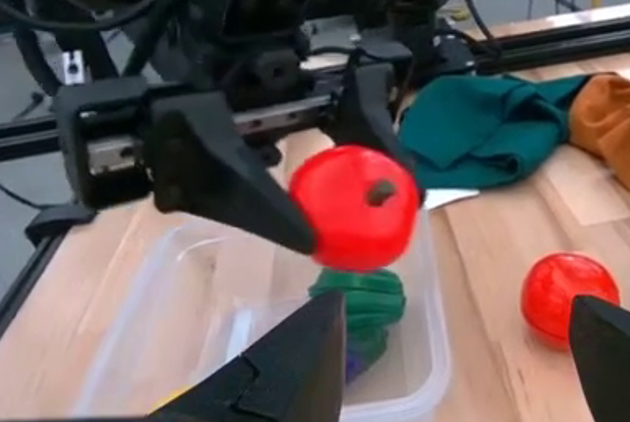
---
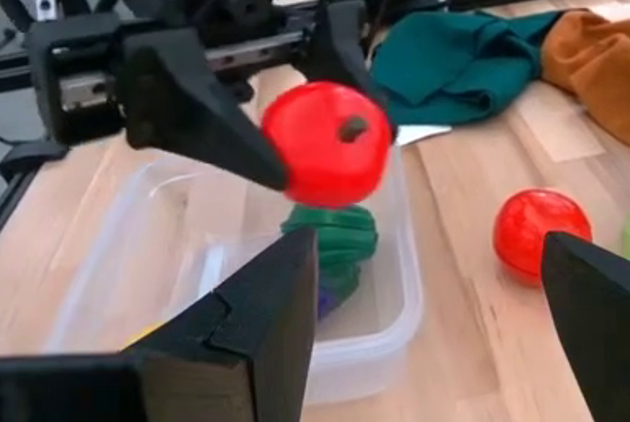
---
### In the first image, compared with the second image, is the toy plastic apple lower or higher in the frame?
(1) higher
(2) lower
2

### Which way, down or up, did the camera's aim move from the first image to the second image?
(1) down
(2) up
1

